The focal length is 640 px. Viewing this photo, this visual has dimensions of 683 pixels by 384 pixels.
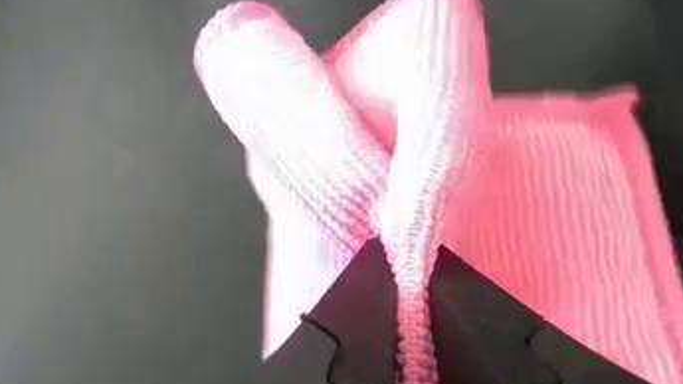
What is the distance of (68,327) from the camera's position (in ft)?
0.598

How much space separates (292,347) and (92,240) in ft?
0.470

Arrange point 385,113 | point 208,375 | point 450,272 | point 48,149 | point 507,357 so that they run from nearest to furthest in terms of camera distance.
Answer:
point 507,357, point 450,272, point 385,113, point 208,375, point 48,149

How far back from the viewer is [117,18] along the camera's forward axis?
0.781 ft

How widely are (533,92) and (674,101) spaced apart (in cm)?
7.6

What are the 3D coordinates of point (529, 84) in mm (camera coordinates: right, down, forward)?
(49, -28, 167)

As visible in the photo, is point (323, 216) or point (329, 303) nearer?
point (329, 303)

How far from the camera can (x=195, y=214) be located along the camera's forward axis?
0.607 ft

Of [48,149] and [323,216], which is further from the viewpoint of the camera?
[48,149]

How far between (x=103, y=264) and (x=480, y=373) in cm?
14.7

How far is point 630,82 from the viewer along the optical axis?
157 millimetres

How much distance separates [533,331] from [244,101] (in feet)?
0.220

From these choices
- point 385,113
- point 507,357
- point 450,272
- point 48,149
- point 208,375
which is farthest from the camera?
point 48,149

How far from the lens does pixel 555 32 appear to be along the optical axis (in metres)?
0.172

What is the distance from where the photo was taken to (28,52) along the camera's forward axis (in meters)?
0.246

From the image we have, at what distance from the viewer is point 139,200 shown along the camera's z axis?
19.4cm

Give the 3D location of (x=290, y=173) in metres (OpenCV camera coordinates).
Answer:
(-0.009, -0.003, 0.111)

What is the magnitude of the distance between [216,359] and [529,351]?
4.36 inches

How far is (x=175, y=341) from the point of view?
169mm

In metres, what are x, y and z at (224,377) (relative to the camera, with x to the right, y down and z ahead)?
(-0.029, 0.045, 0.160)

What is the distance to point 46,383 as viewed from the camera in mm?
176

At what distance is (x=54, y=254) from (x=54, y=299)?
0.015m

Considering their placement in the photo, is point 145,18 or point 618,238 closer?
point 618,238
